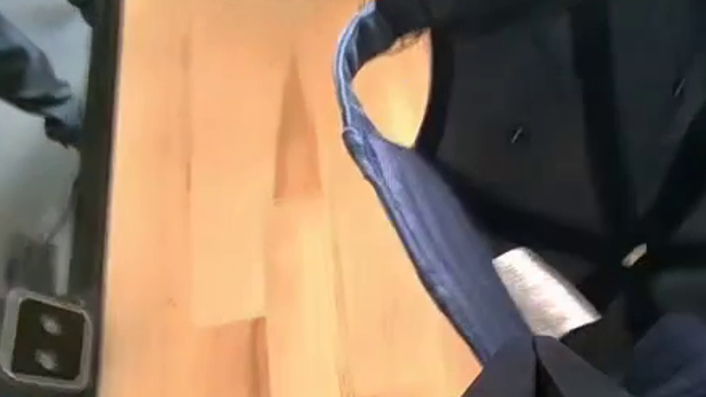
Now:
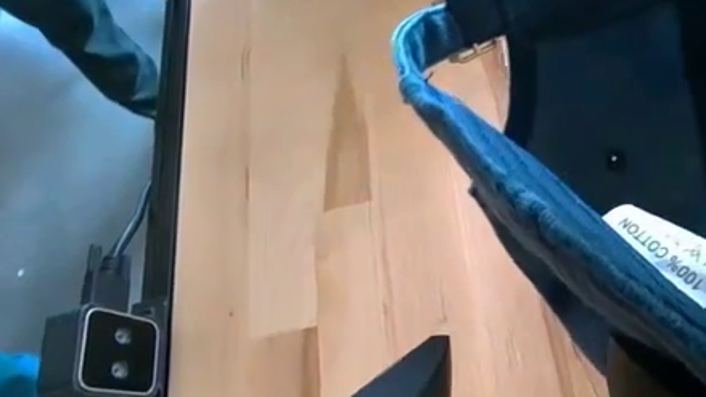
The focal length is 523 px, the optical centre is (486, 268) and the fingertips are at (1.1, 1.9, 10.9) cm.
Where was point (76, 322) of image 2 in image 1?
[2, 309]
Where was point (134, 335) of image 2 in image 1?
[63, 325]
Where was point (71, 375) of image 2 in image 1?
out of view
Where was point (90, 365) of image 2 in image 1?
[19, 353]
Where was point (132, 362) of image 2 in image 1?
[61, 352]
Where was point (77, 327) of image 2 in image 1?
[4, 314]
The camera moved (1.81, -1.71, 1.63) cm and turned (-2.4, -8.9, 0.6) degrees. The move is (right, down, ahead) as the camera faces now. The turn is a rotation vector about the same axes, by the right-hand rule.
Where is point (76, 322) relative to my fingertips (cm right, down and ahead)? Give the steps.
Same point in image 1: (2, 309)
Lens distortion: small
Without the rotation = (2, 309) rotated by (2.4, 8.9, -0.6) degrees = (136, 288)
Disparity in x = 136 - 76 = 60 px
Pixels from centre = 136 - 486 = -350 px
Depth = (focal length * move right - pixels from centre * move ahead) / disparity = (523 * 1.81 - (-350) * 1.63) / 60 = (946.63 - (-570.5)) / 60 = 1517.13 / 60 = 25.3 cm
Right of the camera ~ -20.1 cm
Down from the camera ~ 2.7 cm
From the fingertips = (right, down, depth) - fingertips = (-20.1, 2.7, 25.3) - (1.1, 1.9, 10.9) = (-21.2, 0.8, 14.4) cm
Is that point where the fingertips would close? no
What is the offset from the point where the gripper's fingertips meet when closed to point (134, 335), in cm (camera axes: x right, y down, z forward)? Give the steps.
Same point in image 1: (63, 325)
Lens distortion: small
Without the rotation = (63, 325) rotated by (2.4, 8.9, -0.6) degrees = (185, 302)
Disparity in x = 185 - 134 = 51 px
Pixels from centre = 185 - 486 = -301 px
Depth = (focal length * move right - pixels from centre * move ahead) / disparity = (523 * 1.81 - (-301) * 1.63) / 51 = (946.63 - (-490.63)) / 51 = 1437.26 / 51 = 28.2 cm
Right of the camera ~ -19.2 cm
Down from the camera ~ 3.7 cm
From the fingertips = (right, down, depth) - fingertips = (-19.2, 3.7, 28.2) - (1.1, 1.9, 10.9) = (-20.3, 1.8, 17.3) cm
Is that point where the fingertips would close? no
